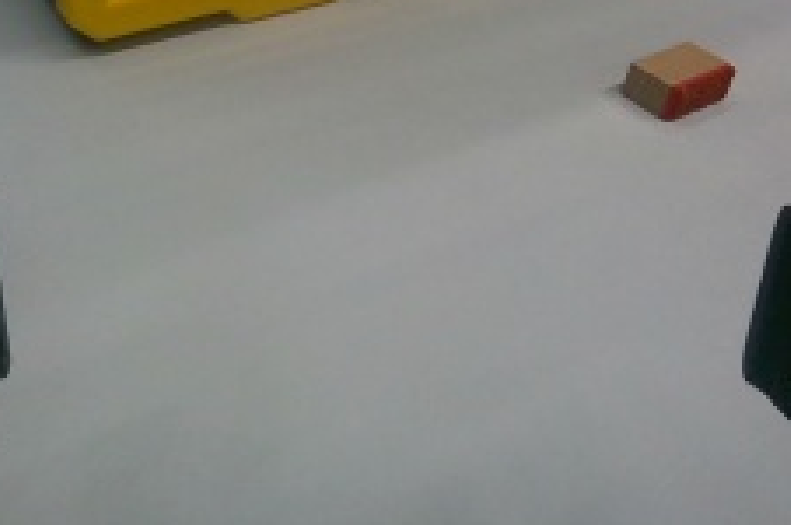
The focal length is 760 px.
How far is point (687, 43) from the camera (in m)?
0.312
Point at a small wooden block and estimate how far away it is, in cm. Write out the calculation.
Pixel: (677, 82)
Edges: (631, 100), (722, 64)
Apparent size = √((722 − 631)² + (100 − 64)²) = 98 px
True size ≈ 3.7 cm
Distance = focal length × true size ÷ apparent size = 760 × 3.7 ÷ 98 = 28.7 cm
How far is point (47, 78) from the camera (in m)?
0.315
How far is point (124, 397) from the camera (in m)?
0.200
